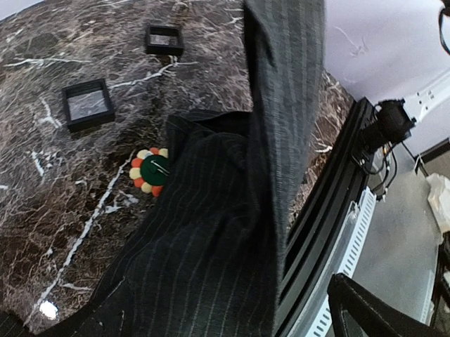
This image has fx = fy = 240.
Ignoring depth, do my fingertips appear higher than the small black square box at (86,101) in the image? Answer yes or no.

no

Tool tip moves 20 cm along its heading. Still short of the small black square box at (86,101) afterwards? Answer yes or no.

yes

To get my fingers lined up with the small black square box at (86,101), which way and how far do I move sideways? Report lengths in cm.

left 20.3 cm

